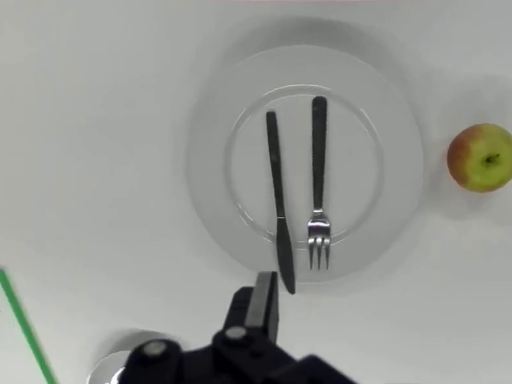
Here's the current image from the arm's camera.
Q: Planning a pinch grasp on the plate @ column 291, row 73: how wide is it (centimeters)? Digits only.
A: 25.6
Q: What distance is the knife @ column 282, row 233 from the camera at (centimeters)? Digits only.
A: 50.0
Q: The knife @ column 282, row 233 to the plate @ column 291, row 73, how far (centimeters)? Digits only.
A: 17.0
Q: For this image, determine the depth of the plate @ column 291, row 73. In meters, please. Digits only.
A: 0.462
